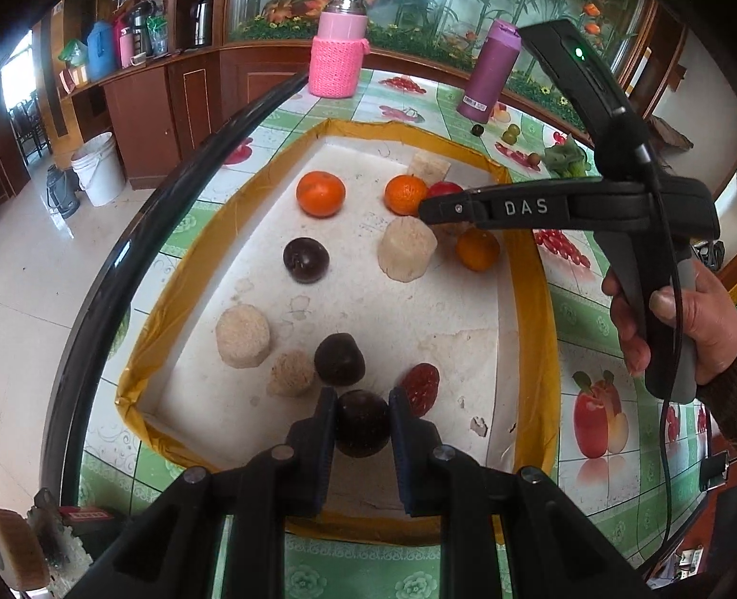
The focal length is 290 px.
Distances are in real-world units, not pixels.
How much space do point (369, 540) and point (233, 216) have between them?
17.4cm

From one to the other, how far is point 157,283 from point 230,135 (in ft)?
0.617

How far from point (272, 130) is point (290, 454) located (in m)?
0.323

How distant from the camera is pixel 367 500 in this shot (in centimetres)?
11.3

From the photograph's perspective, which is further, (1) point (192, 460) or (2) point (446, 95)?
(2) point (446, 95)

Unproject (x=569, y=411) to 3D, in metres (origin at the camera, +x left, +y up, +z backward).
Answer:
(-0.145, -0.077, -0.162)

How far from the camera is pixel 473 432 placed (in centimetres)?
14.1

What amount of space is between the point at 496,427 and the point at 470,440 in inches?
0.68

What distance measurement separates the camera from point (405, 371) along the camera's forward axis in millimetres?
156

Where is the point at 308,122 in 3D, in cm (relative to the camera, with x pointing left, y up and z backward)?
(7.1, 21.8, -30.5)

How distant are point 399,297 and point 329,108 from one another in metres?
0.316

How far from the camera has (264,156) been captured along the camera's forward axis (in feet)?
0.807

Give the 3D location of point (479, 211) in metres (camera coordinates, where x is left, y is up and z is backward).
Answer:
(-0.049, 0.040, -0.119)

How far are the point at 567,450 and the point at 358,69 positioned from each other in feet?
1.674

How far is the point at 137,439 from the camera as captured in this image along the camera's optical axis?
10.4 centimetres

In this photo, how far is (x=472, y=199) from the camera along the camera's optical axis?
4.69 inches

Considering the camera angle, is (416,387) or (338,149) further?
(338,149)

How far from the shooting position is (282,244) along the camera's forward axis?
18.7 cm

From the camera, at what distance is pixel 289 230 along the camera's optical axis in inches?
7.68

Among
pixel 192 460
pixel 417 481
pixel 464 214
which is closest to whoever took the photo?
pixel 417 481

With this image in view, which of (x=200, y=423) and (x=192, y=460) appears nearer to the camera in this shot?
(x=192, y=460)

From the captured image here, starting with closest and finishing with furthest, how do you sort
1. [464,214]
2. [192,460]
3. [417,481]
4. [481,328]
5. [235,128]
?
[417,481] → [192,460] → [464,214] → [481,328] → [235,128]

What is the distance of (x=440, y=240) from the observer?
22.1 centimetres
